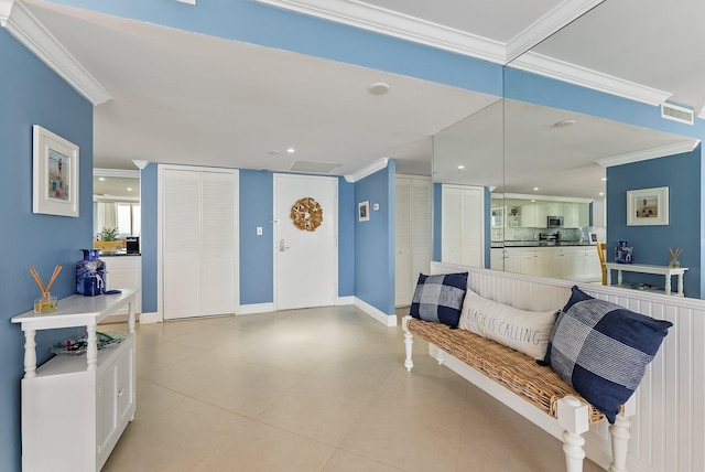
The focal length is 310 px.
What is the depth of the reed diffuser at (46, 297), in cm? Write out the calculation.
Endpoints: (56, 265), (56, 309)
Real size ≈ 20.9 cm
Apparent size = 309 − 265 = 44 px
Depth = focal length × real size / apparent size = 310 × 20.9 / 44 = 147.2 cm
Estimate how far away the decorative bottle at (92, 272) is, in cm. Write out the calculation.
Endpoints: (91, 248), (90, 296)
Real size ≈ 28.9 cm
Apparent size = √((91 − 90)² + (296 − 248)²) = 48 px
Depth = focal length × real size / apparent size = 310 × 28.9 / 48 = 186.6 cm
